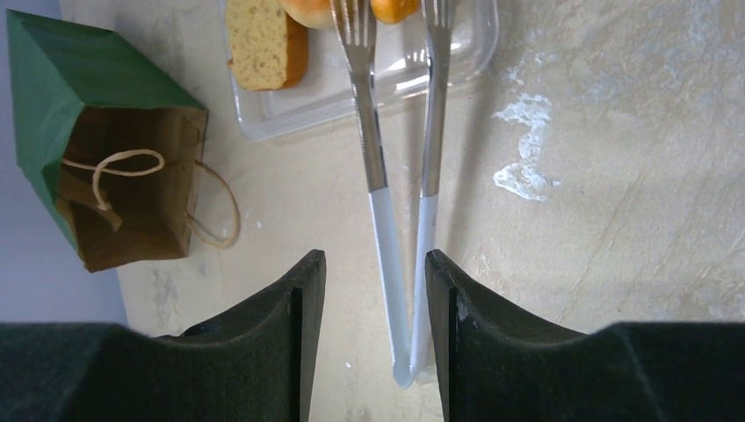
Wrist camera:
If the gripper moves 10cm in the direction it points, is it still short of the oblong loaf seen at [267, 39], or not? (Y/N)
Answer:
Y
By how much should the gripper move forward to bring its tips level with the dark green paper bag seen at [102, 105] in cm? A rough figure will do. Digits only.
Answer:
21
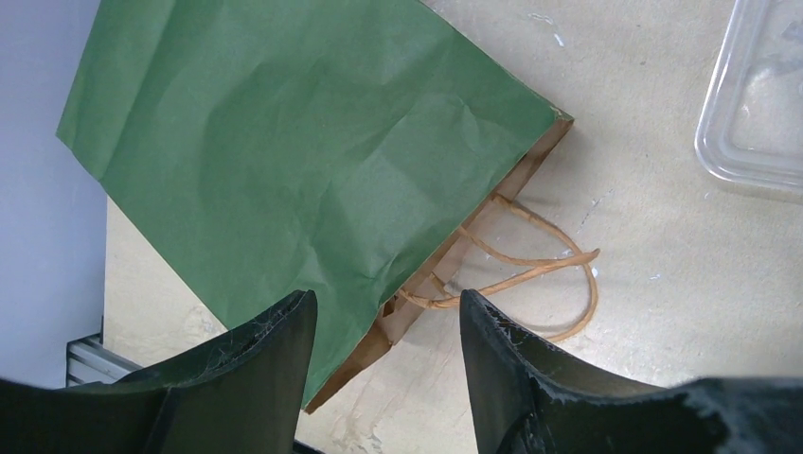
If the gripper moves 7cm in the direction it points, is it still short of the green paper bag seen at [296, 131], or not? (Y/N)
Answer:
Y
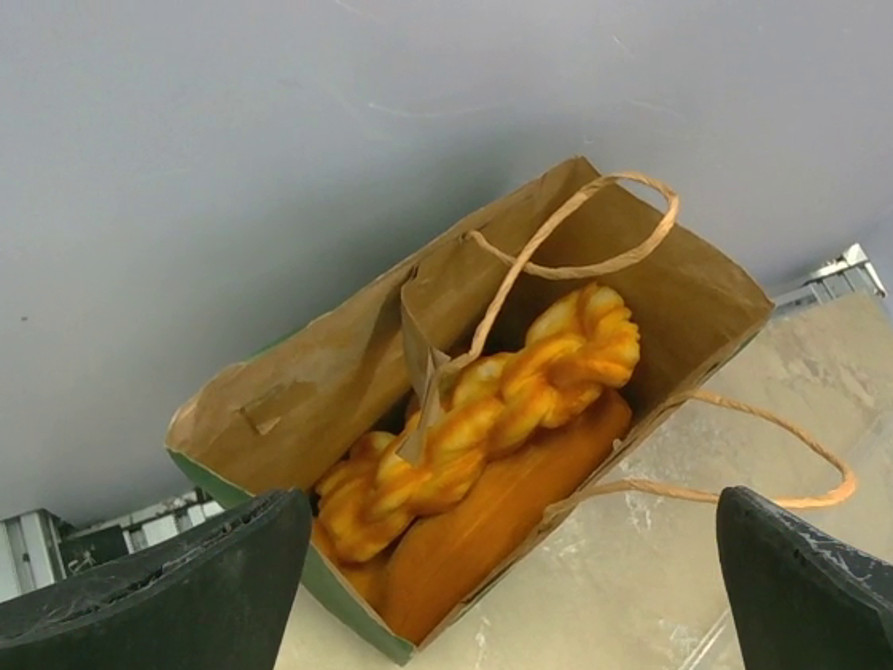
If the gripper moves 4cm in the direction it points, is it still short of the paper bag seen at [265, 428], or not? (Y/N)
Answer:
Y
